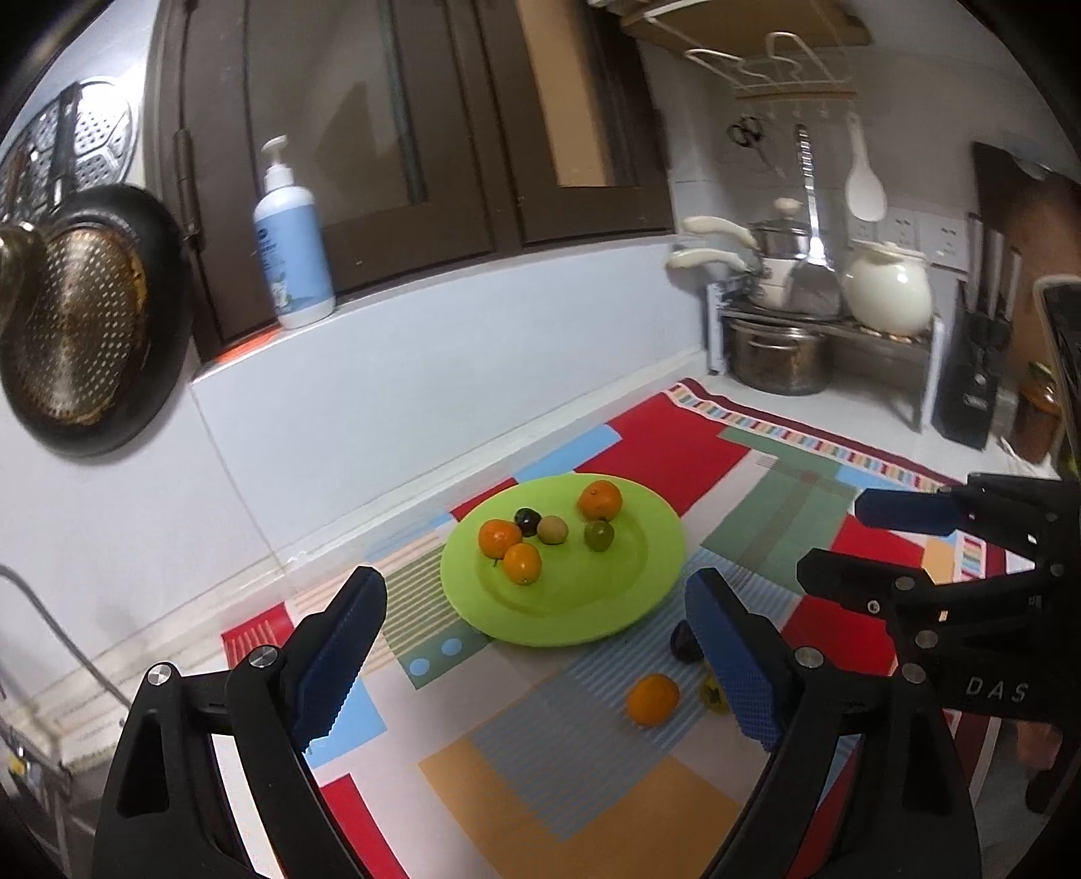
1. the green plate near (587,596), width
8.4 inches
2. How far is the green fruit near (598,532) located from the green plate near (587,596)?
2.4 inches
